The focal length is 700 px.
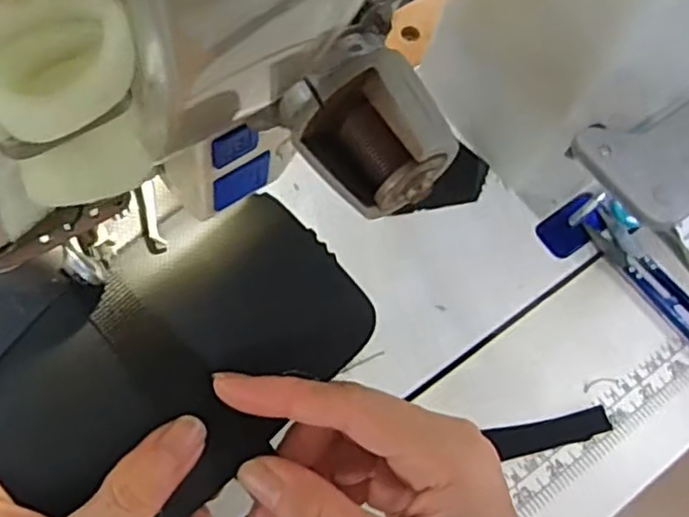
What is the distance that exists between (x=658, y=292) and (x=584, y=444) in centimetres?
12.0

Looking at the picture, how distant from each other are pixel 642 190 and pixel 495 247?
111 millimetres

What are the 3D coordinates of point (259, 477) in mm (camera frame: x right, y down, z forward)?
(-27, 70, 221)

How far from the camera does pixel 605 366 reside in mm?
435

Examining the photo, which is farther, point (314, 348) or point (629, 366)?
point (629, 366)

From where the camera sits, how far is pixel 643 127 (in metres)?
0.388

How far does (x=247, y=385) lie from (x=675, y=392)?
31.4 cm

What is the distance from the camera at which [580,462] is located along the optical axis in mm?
402

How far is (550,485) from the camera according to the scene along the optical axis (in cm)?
39.5

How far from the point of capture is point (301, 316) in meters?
0.231

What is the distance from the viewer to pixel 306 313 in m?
0.231

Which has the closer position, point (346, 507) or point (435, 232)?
point (346, 507)

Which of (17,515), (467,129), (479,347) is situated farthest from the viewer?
(467,129)

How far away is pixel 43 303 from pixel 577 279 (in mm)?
348

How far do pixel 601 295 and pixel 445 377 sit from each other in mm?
122

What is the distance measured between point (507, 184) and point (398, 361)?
150 millimetres

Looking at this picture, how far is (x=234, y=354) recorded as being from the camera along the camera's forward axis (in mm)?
228

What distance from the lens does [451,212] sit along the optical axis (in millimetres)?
472

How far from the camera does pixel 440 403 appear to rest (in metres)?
0.413

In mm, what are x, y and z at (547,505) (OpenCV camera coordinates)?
(113, 138, 389)

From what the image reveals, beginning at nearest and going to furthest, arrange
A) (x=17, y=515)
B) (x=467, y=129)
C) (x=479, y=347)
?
1. (x=17, y=515)
2. (x=479, y=347)
3. (x=467, y=129)

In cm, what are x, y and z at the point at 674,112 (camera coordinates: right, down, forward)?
(18.0, -7.9, 39.1)

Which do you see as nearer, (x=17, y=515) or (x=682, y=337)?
(x=17, y=515)
